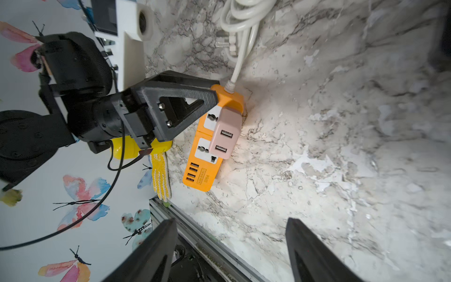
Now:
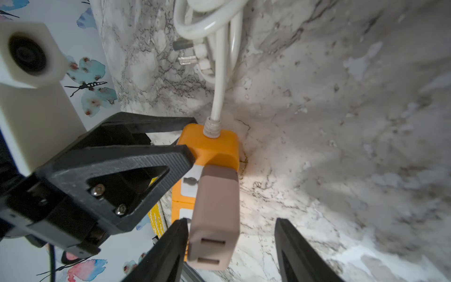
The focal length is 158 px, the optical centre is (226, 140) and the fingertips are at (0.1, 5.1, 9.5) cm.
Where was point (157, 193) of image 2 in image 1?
[192, 118]
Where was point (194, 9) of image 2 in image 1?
[233, 17]
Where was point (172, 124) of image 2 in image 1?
[204, 83]
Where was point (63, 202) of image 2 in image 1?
[140, 110]
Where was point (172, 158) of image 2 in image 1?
[207, 96]
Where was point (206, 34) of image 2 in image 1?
[238, 30]
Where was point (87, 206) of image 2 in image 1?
[153, 114]
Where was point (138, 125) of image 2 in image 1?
[183, 78]
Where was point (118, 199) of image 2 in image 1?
[167, 118]
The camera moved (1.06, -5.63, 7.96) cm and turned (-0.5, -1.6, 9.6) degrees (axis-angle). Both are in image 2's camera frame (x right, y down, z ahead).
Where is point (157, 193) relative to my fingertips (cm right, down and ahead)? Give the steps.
Match in image 1: (192, 118)
Lens distortion: small, but non-square pixels can throw off triangulation
Depth by eye: about 11.3 cm
Right of the camera: about -5.0 cm
Down from the camera: about 3.6 cm
Offset = (right, down, depth) - fingertips = (-5.0, 3.6, 11.3) - (0.1, 5.1, 9.5) = (-5.1, -1.5, 1.8) cm
Is that point where the fingertips would close? no
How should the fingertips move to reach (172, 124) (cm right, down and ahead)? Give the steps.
Match in image 1: (204, 83)
Lens distortion: small, but non-square pixels can throw off triangulation
Depth by eye: about 13.6 cm
Right of the camera: about -4.7 cm
Down from the camera: about -1.2 cm
Offset = (right, down, depth) - fingertips = (-4.7, -1.2, 13.6) - (0.1, 5.1, 9.5) = (-4.8, -6.3, 4.1) cm
Is that point where the fingertips would close? no
